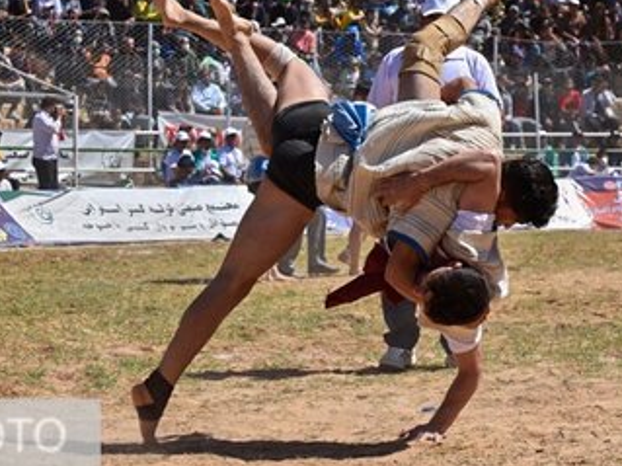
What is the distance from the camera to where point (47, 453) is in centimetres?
743

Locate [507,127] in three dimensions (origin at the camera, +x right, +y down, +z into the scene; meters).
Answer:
(2.89, -1.55, 27.06)

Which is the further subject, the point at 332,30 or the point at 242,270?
the point at 332,30

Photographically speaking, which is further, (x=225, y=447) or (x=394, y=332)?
(x=394, y=332)

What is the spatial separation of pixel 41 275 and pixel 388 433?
9.34m

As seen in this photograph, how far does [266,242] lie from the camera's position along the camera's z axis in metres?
7.67

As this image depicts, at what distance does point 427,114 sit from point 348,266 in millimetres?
11401

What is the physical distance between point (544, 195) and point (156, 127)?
18.3 meters

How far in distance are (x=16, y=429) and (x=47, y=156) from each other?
1631 centimetres

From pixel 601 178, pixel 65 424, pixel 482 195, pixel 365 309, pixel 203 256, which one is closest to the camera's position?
pixel 482 195

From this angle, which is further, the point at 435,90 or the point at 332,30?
the point at 332,30

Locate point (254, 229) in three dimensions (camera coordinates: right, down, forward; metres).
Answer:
(-0.23, -0.02, 7.70)

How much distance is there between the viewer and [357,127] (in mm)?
7309

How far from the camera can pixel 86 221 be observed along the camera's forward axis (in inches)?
931

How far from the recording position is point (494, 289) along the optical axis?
7217mm

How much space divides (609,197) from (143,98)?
7.48 metres

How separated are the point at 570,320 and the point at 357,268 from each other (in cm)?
473

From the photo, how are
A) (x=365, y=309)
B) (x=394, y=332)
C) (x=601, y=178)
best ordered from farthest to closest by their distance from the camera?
(x=601, y=178) → (x=365, y=309) → (x=394, y=332)

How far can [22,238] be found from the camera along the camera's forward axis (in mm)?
22909

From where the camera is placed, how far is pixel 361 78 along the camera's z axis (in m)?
25.5

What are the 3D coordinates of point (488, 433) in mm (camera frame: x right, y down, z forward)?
(768, 869, 8007)

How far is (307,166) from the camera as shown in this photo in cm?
752

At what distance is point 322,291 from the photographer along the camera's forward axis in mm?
15461
